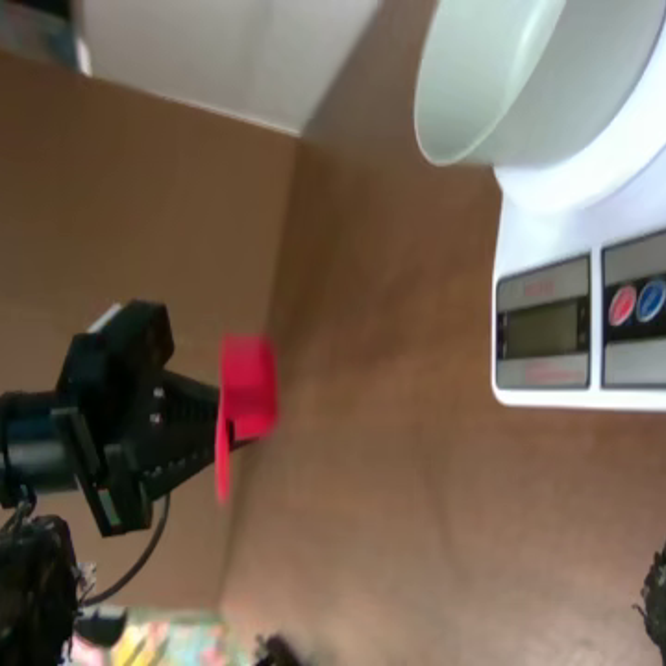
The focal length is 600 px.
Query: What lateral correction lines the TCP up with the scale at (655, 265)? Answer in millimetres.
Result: Relative to the jaws, the side-to-side position of the scale at (655, 265) is 99 millimetres right.
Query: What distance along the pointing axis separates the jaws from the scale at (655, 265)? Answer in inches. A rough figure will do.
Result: Ignoring sideways offset, the scale at (655, 265) is ahead of the fingertips along the gripper's axis by 5 inches.
